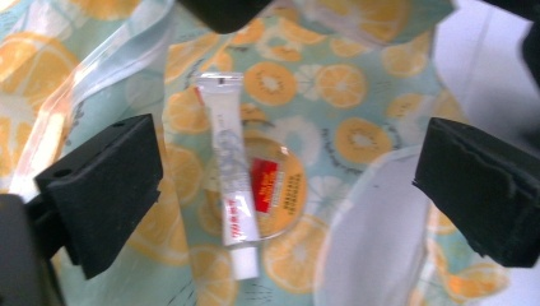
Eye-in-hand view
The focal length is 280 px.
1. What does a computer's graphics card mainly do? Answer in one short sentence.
It renders the images that are shown on the screen.
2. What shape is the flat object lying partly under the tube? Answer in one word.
Round
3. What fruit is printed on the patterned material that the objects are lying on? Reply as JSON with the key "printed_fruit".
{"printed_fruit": "orange slices"}
4. Give me the range from the camera to the round orange tin at column 274, row 191.
7.4 inches
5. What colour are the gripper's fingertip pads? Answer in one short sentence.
The gripper's fingertip pads are black.
6. Out of the white tube at column 232, row 185 and point column 426, row 186, which one is the farther away?
the white tube at column 232, row 185
